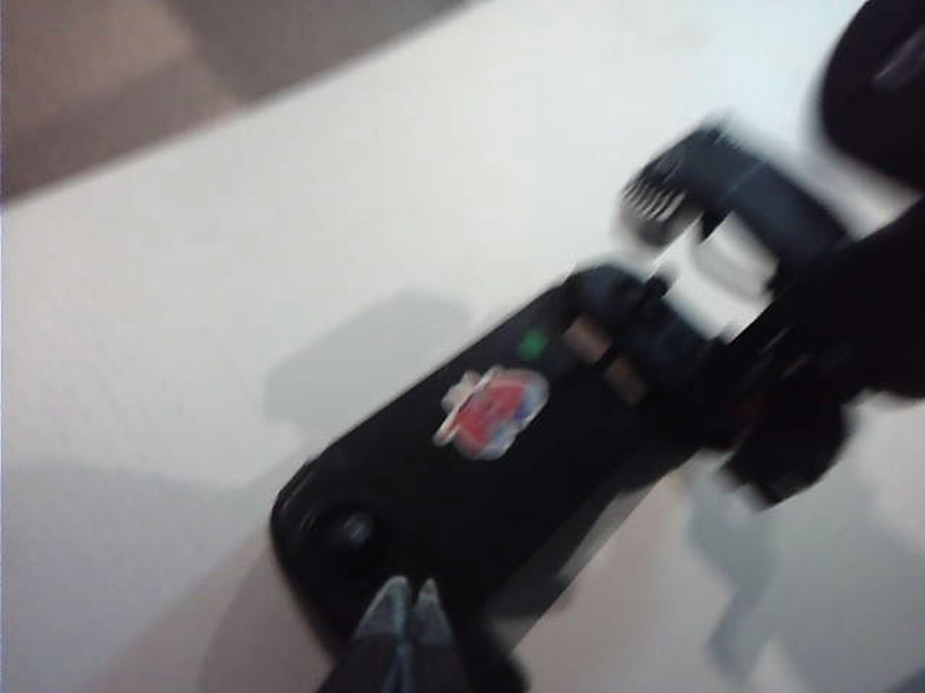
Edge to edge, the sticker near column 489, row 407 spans 3.1 cm.
